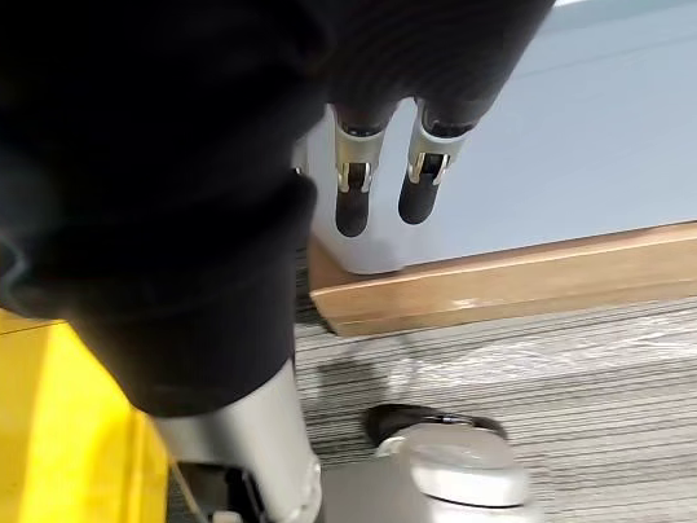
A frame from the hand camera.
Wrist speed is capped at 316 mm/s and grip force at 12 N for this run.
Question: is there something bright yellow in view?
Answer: yes, at the lower left

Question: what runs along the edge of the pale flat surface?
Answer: a light brown wooden strip

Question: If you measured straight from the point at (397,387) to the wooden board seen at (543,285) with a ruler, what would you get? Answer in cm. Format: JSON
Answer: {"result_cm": 23.7}

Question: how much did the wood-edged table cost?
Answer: Can't tell the table's price from a photo.

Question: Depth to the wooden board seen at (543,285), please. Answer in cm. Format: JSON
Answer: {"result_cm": 48.0}

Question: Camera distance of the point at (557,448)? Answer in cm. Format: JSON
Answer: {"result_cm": 50.4}

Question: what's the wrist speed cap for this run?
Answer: The wrist speed cap is 316 mm/s.

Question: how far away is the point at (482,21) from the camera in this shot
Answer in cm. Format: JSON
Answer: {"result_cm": 6.7}

